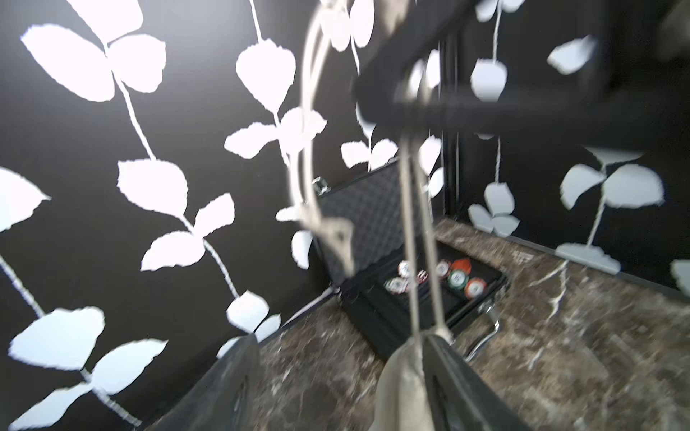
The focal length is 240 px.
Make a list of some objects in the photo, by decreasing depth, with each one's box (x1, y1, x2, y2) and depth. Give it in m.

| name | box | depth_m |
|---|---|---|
| poker chip | [398, 260, 410, 278] | 0.578 |
| black open case | [316, 162, 510, 359] | 0.568 |
| poker chip | [436, 259, 451, 279] | 0.557 |
| poker chip | [384, 277, 408, 294] | 0.553 |
| poker chip | [450, 258, 471, 275] | 0.544 |
| poker chip | [448, 270, 468, 291] | 0.519 |
| poker chip | [464, 278, 487, 299] | 0.488 |

